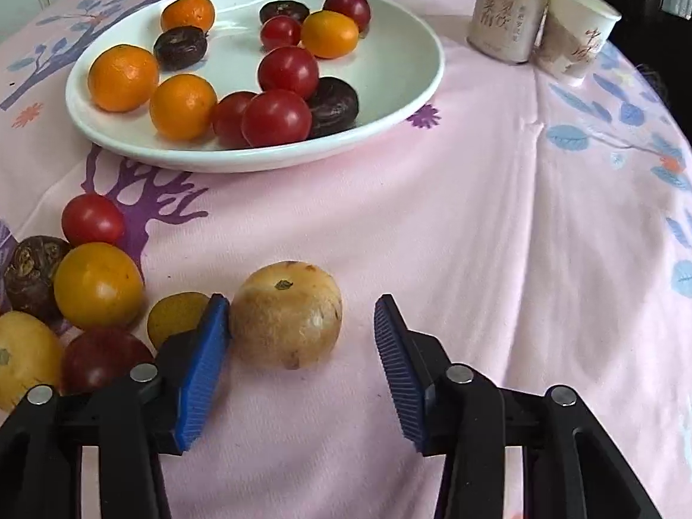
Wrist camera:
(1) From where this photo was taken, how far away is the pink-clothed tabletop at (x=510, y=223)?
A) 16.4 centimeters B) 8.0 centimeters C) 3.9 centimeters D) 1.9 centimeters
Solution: A
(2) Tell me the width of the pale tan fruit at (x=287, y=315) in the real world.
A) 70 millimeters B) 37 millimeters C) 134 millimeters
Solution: B
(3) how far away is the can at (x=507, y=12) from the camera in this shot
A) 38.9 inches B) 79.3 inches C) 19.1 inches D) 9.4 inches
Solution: D
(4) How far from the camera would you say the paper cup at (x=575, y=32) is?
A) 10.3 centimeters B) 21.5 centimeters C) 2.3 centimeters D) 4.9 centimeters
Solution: B
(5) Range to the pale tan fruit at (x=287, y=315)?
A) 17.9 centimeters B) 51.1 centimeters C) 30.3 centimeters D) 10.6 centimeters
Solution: D
